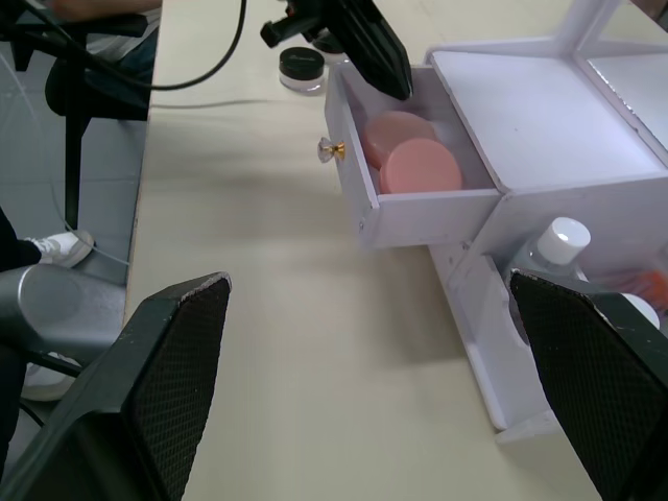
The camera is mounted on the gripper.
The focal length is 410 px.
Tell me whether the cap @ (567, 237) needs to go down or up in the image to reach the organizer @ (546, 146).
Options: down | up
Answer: up
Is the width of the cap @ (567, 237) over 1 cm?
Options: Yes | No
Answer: Yes
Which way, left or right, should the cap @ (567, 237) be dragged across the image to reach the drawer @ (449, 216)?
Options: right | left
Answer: left
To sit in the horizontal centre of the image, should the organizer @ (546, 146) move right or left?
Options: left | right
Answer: left
